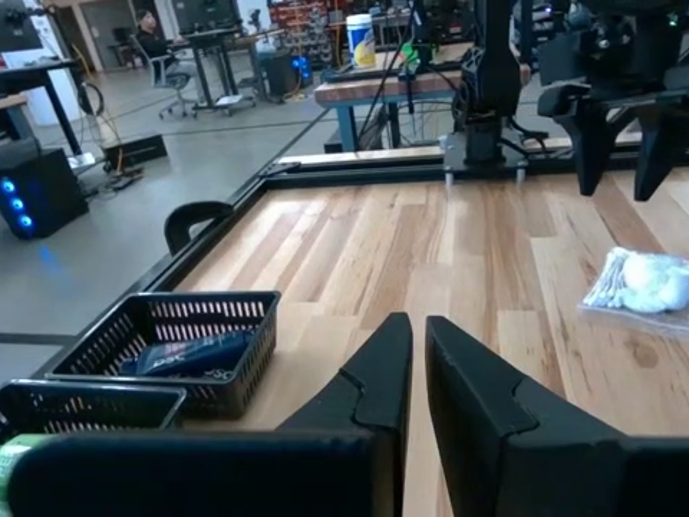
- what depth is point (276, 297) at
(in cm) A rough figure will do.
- Approximately 40 cm.
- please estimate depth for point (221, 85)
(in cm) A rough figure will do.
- It's about 559 cm away.
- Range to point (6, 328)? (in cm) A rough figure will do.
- That's 229 cm.
